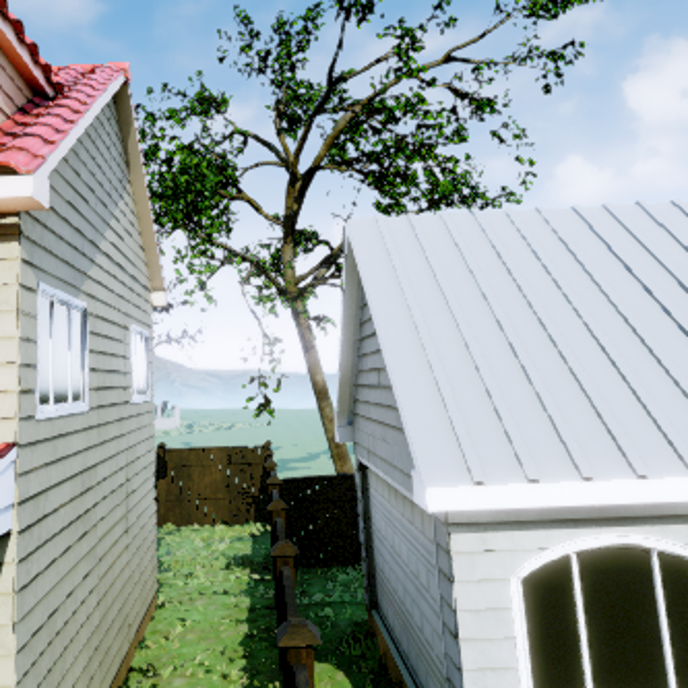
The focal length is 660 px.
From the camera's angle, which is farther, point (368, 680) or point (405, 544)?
point (368, 680)

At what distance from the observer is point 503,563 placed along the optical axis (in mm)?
6708

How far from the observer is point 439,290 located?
847 cm

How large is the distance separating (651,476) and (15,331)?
5851 mm

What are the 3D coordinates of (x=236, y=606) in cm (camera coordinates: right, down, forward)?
(-220, 506, 1342)

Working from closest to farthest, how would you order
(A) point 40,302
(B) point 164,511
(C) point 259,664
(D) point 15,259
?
(D) point 15,259 < (A) point 40,302 < (C) point 259,664 < (B) point 164,511

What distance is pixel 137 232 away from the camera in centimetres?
1226

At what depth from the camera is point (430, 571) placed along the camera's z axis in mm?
7997

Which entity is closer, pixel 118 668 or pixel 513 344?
pixel 513 344

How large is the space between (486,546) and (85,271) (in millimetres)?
5673

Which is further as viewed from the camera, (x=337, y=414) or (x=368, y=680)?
(x=337, y=414)

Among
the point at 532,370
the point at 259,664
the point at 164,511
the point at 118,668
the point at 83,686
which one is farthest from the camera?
the point at 164,511

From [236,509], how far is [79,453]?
1391 centimetres

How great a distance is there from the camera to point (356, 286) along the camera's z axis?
10511 mm

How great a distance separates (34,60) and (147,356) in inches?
278

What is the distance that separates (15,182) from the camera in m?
5.42

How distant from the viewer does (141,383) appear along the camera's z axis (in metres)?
12.6

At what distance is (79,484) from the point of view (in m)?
7.85

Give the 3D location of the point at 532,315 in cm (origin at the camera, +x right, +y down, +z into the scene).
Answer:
(212, -39, 816)

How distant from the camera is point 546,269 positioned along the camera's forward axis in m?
8.87

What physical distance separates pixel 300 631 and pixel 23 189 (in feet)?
14.3

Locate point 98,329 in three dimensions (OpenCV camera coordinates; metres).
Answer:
(-3.47, -0.21, 8.92)

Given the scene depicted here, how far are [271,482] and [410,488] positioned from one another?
19.3ft
